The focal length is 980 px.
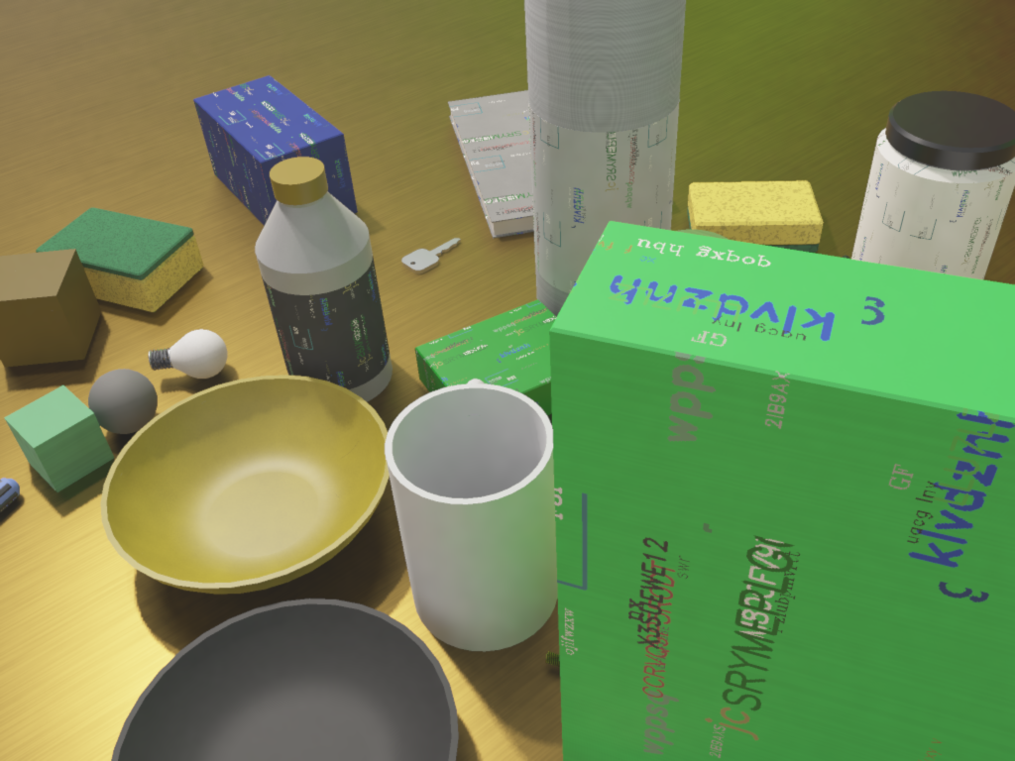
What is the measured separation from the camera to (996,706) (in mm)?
282

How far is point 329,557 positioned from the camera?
49.0cm

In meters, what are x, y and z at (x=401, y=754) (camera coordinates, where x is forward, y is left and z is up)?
(0.436, 0.047, -0.166)

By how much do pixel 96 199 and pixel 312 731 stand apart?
553 millimetres

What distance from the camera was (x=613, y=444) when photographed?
26.9 cm

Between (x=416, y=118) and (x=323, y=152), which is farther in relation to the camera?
(x=416, y=118)

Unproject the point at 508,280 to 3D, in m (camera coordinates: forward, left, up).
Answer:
(0.710, -0.001, 0.072)

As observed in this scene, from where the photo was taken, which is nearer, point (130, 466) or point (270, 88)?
point (130, 466)

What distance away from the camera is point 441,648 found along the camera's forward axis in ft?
1.587

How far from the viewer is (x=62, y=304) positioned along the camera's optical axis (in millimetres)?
642

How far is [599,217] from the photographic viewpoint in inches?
22.95

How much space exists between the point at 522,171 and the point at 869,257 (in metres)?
0.286

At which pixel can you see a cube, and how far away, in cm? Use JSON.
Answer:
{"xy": [59, 438], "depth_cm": 56.1}

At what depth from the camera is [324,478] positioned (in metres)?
0.568

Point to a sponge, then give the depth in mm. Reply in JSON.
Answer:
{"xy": [757, 213], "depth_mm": 710}

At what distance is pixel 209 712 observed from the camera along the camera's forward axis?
1.491 feet

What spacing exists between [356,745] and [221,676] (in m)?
0.074

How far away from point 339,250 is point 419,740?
0.872ft

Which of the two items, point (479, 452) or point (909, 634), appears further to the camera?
point (479, 452)
